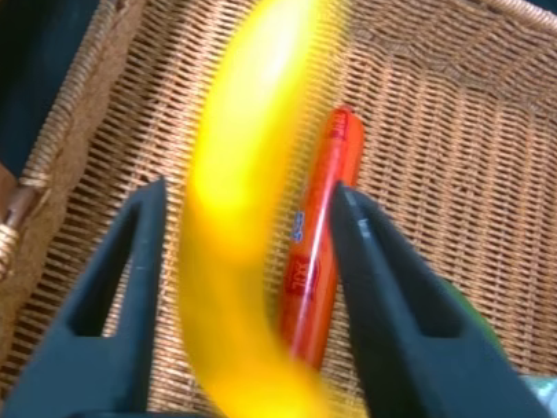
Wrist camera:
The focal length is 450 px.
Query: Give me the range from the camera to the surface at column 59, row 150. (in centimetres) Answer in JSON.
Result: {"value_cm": 17.6}
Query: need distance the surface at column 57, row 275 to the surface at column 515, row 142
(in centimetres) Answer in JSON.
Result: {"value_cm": 32.0}
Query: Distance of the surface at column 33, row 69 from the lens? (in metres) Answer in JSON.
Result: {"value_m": 0.239}
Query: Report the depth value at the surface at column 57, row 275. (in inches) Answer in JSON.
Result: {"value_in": 8.4}
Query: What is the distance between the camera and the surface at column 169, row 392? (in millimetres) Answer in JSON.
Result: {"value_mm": 223}
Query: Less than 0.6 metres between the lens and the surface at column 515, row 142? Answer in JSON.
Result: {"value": true}
